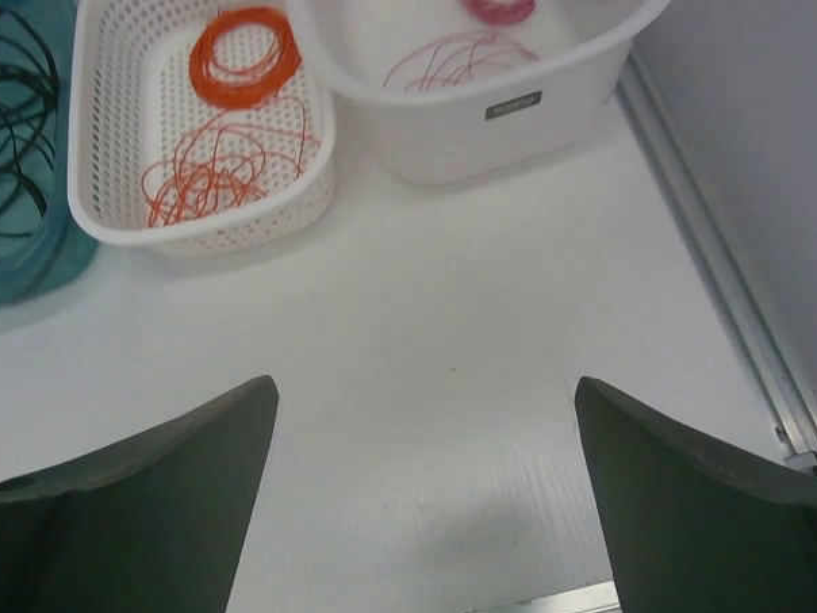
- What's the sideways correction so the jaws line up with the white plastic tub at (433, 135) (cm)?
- Right by 0.8 centimetres
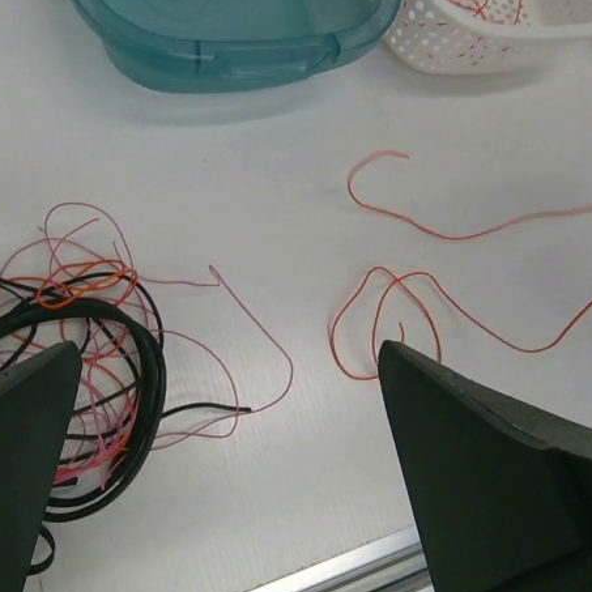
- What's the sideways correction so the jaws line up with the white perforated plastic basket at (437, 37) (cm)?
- Right by 16.7 centimetres
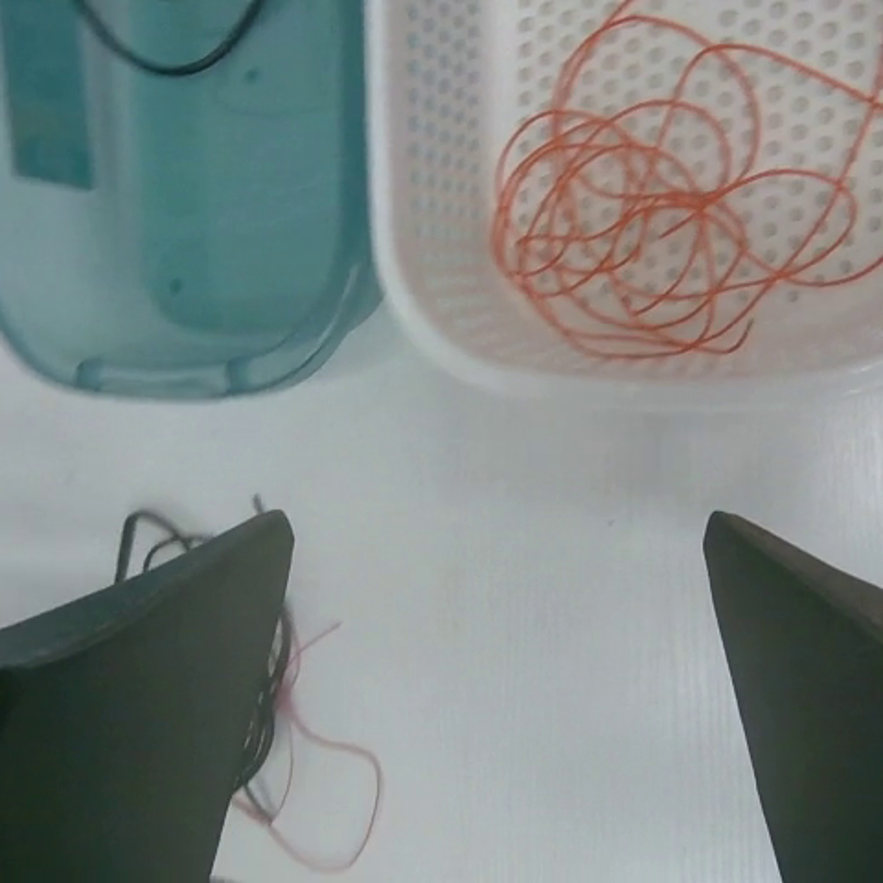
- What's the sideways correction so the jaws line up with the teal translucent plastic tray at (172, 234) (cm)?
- Left by 20.5 centimetres
